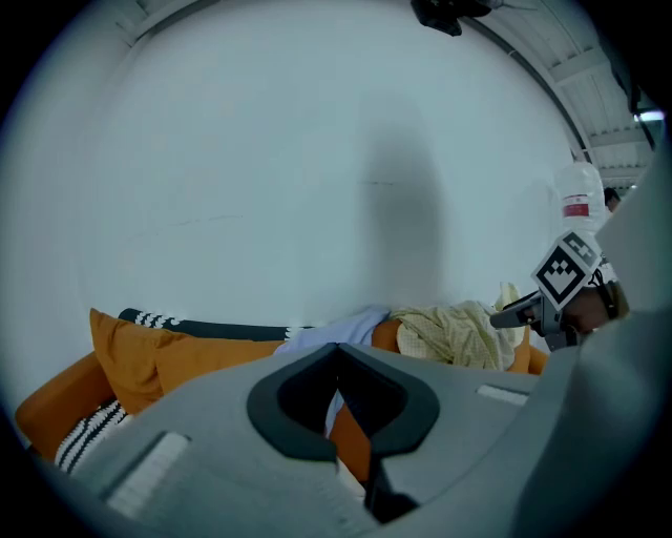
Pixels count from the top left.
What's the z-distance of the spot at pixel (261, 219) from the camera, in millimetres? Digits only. 351
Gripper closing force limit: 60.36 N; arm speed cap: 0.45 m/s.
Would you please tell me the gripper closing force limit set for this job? The gripper closing force limit is 60.36 N.
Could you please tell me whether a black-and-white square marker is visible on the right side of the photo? Yes, it is.
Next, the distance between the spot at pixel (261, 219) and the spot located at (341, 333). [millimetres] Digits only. 310
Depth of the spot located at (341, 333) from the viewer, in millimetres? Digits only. 282
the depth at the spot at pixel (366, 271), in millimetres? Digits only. 389
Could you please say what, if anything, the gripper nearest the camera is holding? Nothing that can be seen.
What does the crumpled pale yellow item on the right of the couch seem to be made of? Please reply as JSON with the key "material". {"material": "fabric"}
